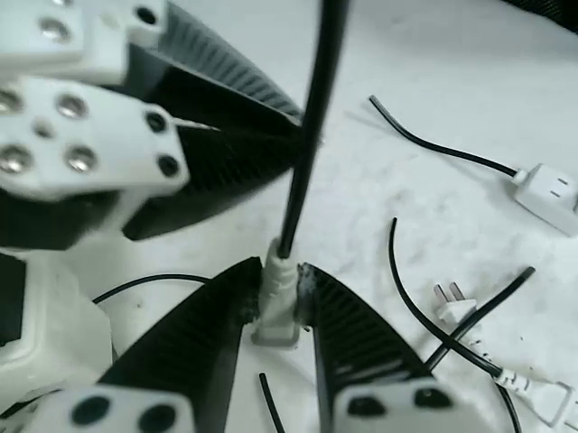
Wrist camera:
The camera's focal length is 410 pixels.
So how much further back is the held plug at column 275, row 317 than the point at column 100, row 225, then? Roughly is fine. roughly 42 mm
distance from the point at column 372, row 345 to the held plug at column 275, row 317? Roughly is fine. roughly 41 mm
From the camera, how far is the point at column 108, row 176? Roughly is fine. roughly 74 mm
Identify whichever of the point at column 372, row 345 and the point at column 240, row 290 lies farther from the camera. the point at column 240, row 290
Which one's further back, the point at column 443, row 306 or the point at column 124, row 40? the point at column 443, row 306
Find out if the point at column 470, row 307 is farther than 100 mm from the camera yes
I want to know how far the point at column 100, row 225 is from the point at column 240, row 290. Roughly is fine. roughly 46 mm
Length of the straight line joining the point at column 108, row 176 and the point at column 470, row 307? Roughly is fine. roughly 220 mm
